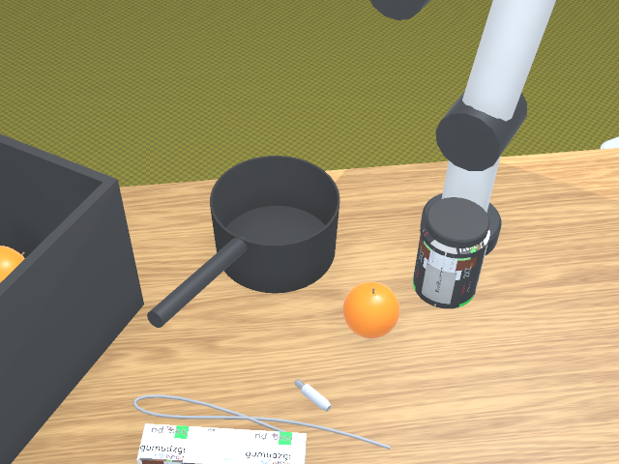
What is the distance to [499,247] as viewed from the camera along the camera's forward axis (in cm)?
113.0

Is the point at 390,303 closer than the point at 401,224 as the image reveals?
Yes

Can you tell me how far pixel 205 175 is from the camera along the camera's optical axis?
2478 millimetres

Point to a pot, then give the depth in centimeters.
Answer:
[265,216], 116.1 centimeters

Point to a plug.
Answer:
(313, 395)

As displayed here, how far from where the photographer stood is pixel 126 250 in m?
0.96

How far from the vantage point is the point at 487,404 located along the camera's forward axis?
95.5 cm

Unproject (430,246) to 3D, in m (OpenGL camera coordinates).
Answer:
(0.148, -0.018, -0.984)

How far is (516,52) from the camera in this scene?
0.89m

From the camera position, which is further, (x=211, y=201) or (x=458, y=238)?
(x=211, y=201)

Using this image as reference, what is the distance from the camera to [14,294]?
2.611ft

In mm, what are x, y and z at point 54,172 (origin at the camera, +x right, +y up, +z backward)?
(-291, 68, -922)

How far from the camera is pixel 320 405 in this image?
0.94 meters

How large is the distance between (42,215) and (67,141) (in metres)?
1.66

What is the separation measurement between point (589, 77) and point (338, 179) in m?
1.95

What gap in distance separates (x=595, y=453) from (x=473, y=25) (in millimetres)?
2430

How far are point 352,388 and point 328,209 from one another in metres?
0.27

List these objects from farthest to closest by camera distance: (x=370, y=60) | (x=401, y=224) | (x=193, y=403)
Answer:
(x=370, y=60) > (x=401, y=224) > (x=193, y=403)

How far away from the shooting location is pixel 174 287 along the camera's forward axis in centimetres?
107.2
